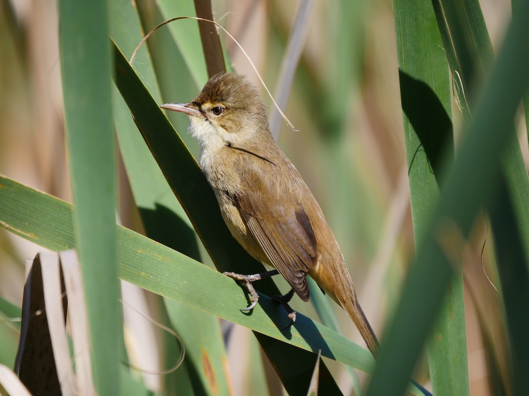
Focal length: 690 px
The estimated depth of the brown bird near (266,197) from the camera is 27 cm.
